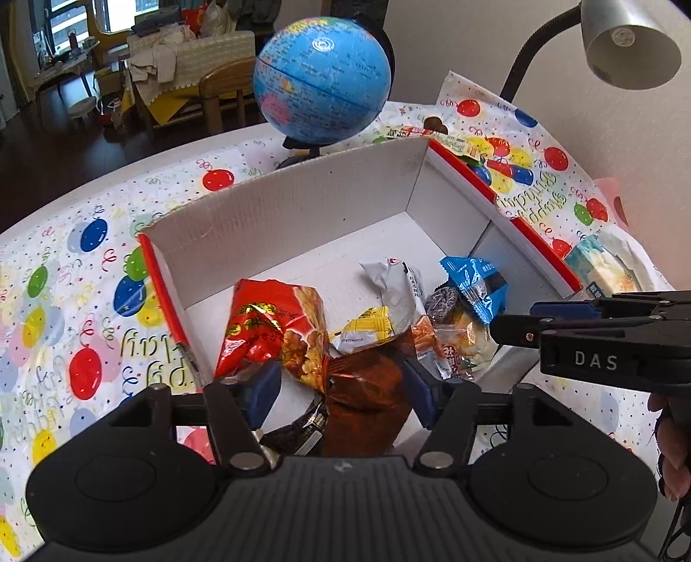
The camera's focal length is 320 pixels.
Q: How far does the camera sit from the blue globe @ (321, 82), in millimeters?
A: 233 millimeters
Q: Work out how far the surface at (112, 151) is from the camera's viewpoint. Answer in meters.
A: 1.546 meters
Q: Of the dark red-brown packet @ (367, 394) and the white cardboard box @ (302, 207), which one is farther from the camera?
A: the white cardboard box
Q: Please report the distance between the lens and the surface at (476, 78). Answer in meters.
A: 0.666 meters
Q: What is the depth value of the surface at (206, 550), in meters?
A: 0.034 meters
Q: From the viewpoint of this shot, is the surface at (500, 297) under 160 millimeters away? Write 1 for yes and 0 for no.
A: 0
